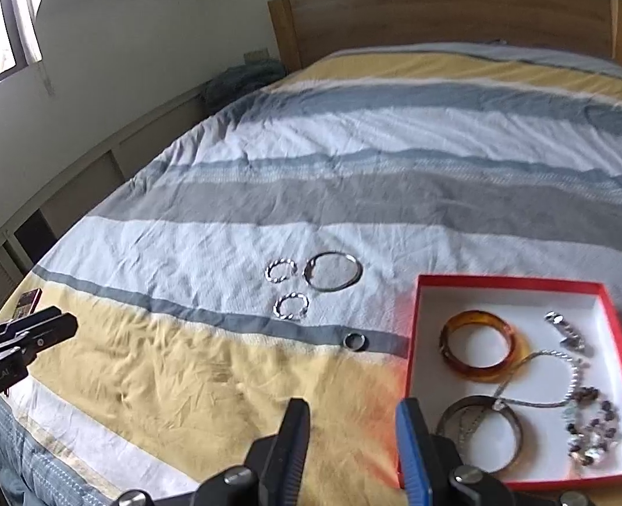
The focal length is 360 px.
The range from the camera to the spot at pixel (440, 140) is 27.0 in.
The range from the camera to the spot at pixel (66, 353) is 17.3 in.
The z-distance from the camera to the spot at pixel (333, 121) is 35.8 in.
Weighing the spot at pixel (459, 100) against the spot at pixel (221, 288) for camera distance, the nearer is the spot at pixel (221, 288).
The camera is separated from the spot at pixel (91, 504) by 9.4 in.
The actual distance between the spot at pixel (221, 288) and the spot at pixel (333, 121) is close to 24.5 in.
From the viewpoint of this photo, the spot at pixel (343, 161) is 27.0 in away.
